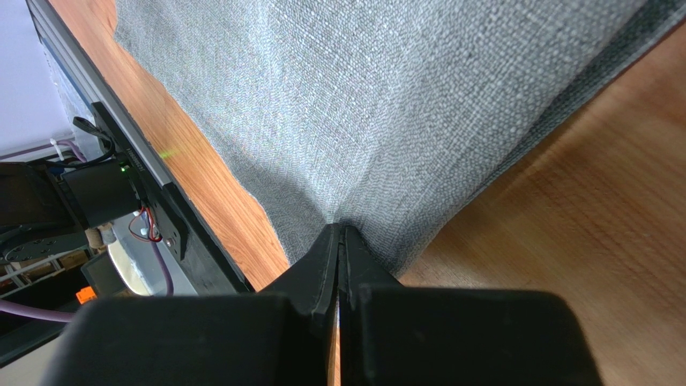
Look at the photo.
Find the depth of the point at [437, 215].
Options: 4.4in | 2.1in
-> 4.4in
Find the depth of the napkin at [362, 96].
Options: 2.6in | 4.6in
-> 4.6in
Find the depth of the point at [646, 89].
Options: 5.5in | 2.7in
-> 2.7in
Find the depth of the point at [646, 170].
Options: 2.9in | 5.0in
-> 2.9in
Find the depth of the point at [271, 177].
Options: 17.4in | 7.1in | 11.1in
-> 7.1in
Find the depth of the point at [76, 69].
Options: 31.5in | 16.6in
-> 16.6in
